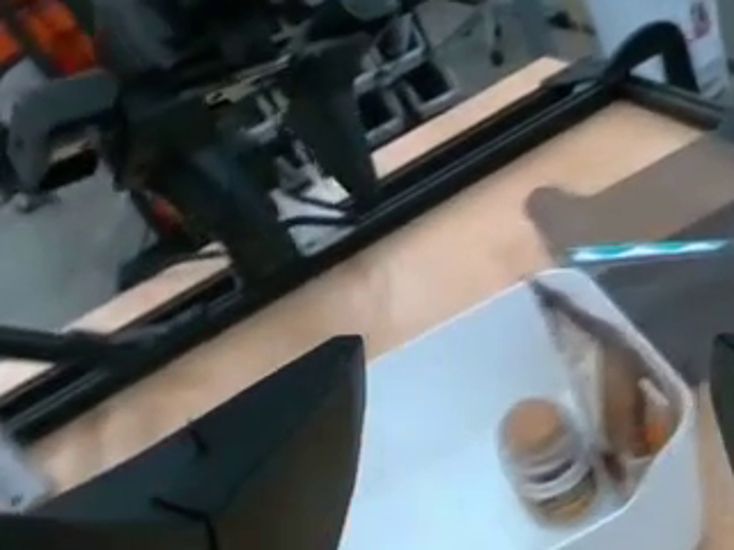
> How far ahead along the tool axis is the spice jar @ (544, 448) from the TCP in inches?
7 inches
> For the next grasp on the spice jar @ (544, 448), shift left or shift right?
right
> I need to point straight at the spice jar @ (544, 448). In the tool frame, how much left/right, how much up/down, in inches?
right 1 inch, then down 6 inches
